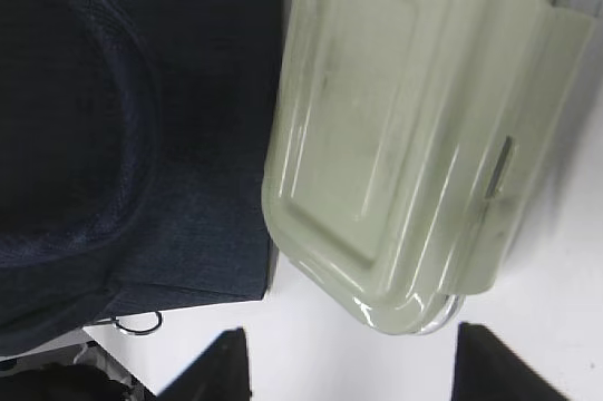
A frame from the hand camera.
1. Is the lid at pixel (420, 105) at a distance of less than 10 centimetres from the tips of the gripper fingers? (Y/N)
Y
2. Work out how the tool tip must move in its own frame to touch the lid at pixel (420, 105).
right: 2.3 centimetres, up: 4.4 centimetres, forward: 6.9 centimetres
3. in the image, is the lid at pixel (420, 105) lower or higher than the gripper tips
higher
